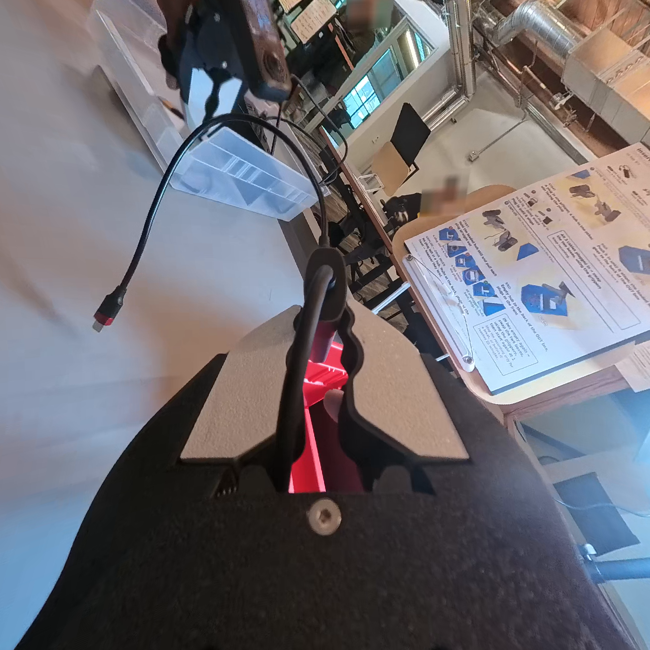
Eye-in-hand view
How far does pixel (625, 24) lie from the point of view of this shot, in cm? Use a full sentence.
Relative to the camera, pixel (625, 24) sits at a depth of 251.4 centimeters.
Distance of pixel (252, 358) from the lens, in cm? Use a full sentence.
Seen from the camera, pixel (252, 358) lies at a depth of 9.3 centimeters.
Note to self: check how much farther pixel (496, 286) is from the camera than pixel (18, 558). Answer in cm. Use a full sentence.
Seen from the camera, pixel (496, 286) lies further off than pixel (18, 558) by about 31.5 centimeters.
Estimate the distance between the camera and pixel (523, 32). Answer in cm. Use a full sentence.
Seen from the camera, pixel (523, 32) lies at a depth of 314.3 centimeters.
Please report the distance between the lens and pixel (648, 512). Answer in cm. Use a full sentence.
From the look of it, pixel (648, 512) is 288.9 centimeters from the camera.
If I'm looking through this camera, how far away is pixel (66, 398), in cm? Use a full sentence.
The distance between the camera and pixel (66, 398) comes out to 15.7 centimeters.
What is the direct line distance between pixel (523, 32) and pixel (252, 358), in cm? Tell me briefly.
The straight-line distance between pixel (523, 32) and pixel (252, 358) is 510.9 centimeters.
